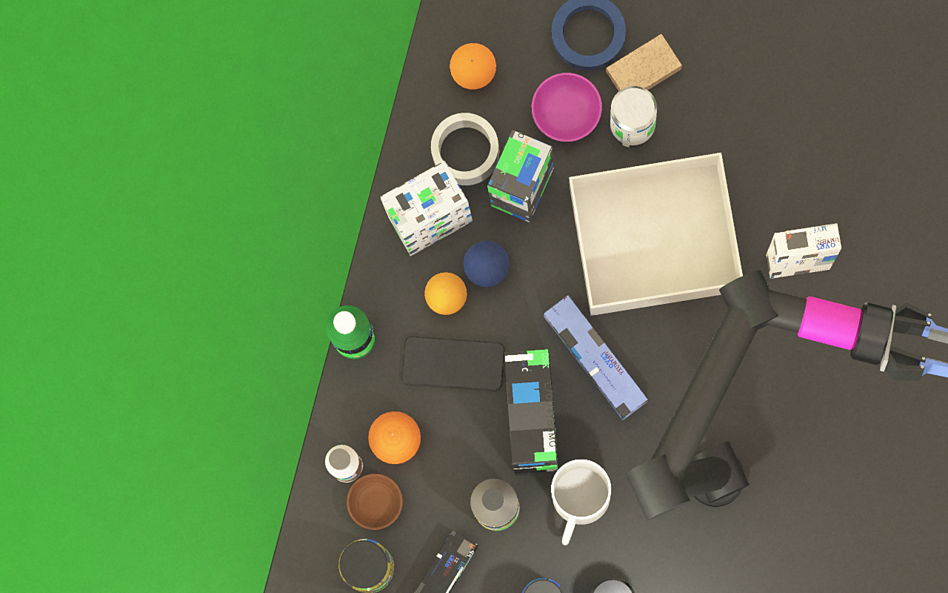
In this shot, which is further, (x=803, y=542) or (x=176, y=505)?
(x=176, y=505)

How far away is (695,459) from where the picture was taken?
12.245ft

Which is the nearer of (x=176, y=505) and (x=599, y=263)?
(x=599, y=263)

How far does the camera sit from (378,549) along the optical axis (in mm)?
3757

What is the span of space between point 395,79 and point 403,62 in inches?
1.35

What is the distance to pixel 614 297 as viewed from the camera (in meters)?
3.898

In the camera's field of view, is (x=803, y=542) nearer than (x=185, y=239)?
Yes

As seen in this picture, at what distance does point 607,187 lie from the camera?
3923 millimetres

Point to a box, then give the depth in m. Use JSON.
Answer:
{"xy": [595, 357], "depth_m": 3.850}

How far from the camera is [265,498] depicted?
468.2cm

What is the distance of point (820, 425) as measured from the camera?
3.861m

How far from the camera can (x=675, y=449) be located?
3.473 m

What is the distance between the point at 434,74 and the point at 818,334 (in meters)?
0.770

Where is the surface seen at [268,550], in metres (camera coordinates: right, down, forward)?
(-0.358, 0.442, 4.668)

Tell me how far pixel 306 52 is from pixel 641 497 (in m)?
1.592

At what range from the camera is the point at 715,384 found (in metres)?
3.500

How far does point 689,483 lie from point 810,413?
0.395 meters

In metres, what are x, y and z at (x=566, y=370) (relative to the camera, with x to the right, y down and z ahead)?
(0.135, 0.107, 3.888)
